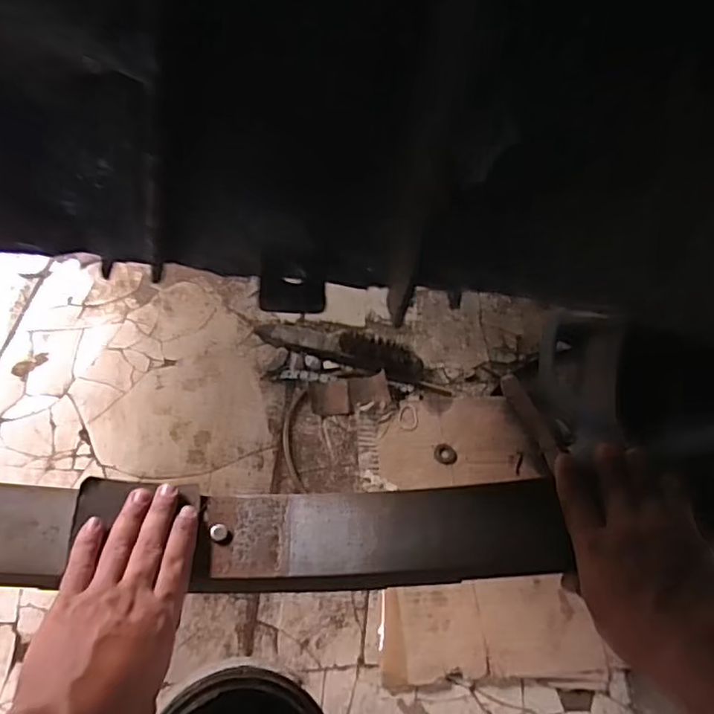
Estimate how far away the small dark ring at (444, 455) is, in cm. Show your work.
Edge pixels: (433, 454), (457, 454)
Actual span ≈ 3.1 cm
Apparent span = 457 - 433 = 24 px
Focal length ≈ 590 px
Depth = focal length * actual span / apparent span = 590 * 3.1 / 24 = 76.2 cm
